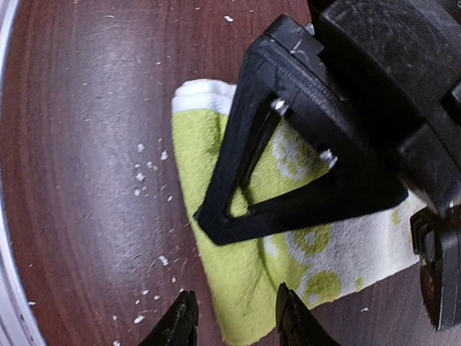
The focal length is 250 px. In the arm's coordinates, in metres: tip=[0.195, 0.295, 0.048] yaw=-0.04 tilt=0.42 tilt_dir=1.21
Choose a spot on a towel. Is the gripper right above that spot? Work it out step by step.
Towel: pixel (325, 262)
Spot straight below the gripper: (235, 294)
Gap right in the picture ≈ 0.051 m
Gap up in the picture ≈ 0.003 m
Picture right, in the arm's axes = (cos(yaw), sin(yaw)) = (cos(-0.04), sin(-0.04)) = (0.999, -0.040)
Picture up, in the arm's axes = (-sin(yaw), cos(yaw)) = (0.040, 0.999)
Move = gap right × picture right + gap up × picture up = 0.051 × (0.999, -0.040) + 0.003 × (0.040, 0.999) = (0.051, 0.001) m
Target = tip + move = (0.195, 0.295) + (0.051, 0.001) = (0.246, 0.296) m
Length of the move = √(0.051² + 0.001²) = 0.051 m
Lined up (within 0.02 m)? 0.051 ≥ 0.02, so no
